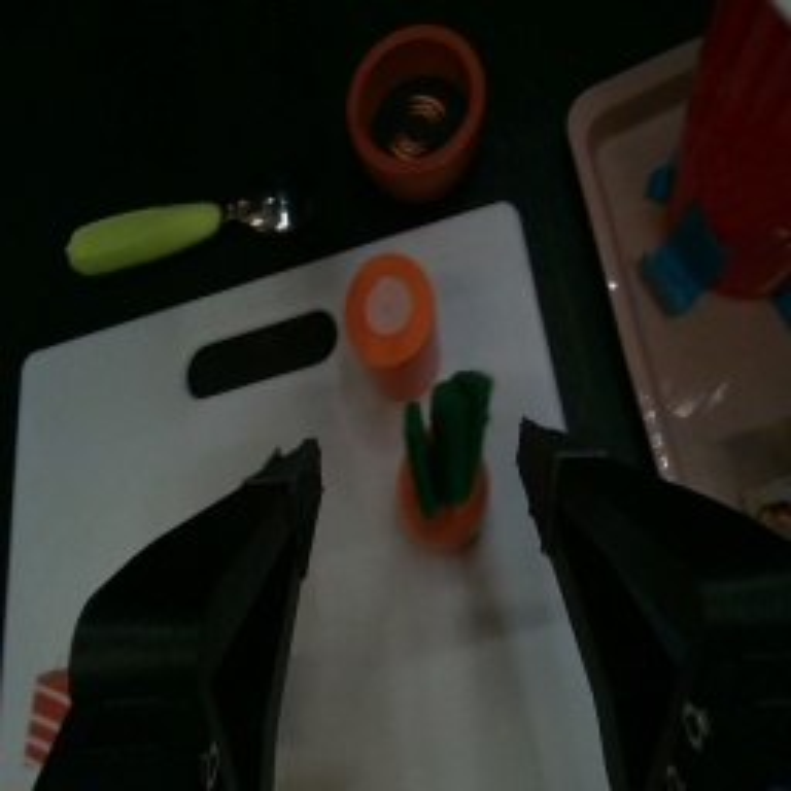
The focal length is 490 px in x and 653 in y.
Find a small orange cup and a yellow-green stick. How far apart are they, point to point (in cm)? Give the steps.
Small orange cup: pixel (418, 97), depth ≈ 25.4 cm
Yellow-green stick: pixel (156, 233), depth ≈ 26.0 cm
Offset in the image plane ≈ 15.1 cm
Depth offset = 26.0 - 25.4 = 0.6 cm
Straight-line distance = sqrt(offset in the image plane^2 + depth offset^2) = sqrt(15.1^2 + 0.6^2) = 15.1 cm
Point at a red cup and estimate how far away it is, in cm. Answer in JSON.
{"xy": [755, 128], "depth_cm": 14.9}
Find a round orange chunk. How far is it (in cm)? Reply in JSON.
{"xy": [397, 319], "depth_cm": 19.1}
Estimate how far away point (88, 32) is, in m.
0.331
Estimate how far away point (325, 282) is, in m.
0.250
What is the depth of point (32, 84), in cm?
32.8
